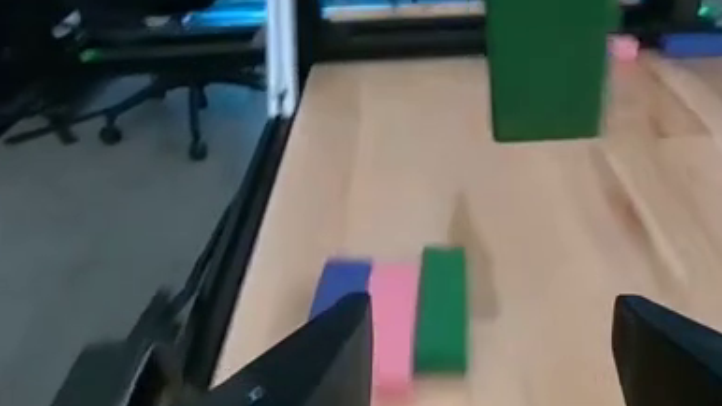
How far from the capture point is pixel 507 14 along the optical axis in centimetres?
11.1

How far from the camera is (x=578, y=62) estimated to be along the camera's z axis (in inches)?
4.48

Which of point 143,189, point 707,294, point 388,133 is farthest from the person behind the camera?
point 143,189

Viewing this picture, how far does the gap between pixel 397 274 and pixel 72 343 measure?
4.742 ft

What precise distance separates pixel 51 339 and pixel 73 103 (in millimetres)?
1500

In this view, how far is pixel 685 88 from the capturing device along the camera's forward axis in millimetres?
480

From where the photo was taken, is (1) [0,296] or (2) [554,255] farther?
(1) [0,296]

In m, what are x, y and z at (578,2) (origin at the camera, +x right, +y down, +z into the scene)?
(0.039, -0.036, 0.106)

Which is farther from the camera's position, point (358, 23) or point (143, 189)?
point (143, 189)

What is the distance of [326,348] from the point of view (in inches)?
3.22

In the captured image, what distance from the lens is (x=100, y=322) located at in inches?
62.67

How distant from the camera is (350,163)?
42.9 cm

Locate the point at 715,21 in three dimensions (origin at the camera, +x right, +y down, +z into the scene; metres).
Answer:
(0.344, -0.177, 0.549)

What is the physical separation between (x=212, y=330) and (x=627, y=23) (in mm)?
482

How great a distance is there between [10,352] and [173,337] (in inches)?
58.95

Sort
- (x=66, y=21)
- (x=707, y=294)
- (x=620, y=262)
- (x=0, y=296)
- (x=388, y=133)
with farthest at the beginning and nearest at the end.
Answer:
(x=0, y=296) → (x=66, y=21) → (x=388, y=133) → (x=620, y=262) → (x=707, y=294)

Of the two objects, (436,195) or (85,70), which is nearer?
(436,195)

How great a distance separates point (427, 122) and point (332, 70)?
5.85 inches

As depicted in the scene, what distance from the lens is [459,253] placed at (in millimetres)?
312

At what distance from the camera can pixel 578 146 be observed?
418 mm

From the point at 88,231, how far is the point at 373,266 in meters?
1.82

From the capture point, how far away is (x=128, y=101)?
2706mm

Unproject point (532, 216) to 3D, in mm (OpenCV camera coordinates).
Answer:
(103, 8, 355)
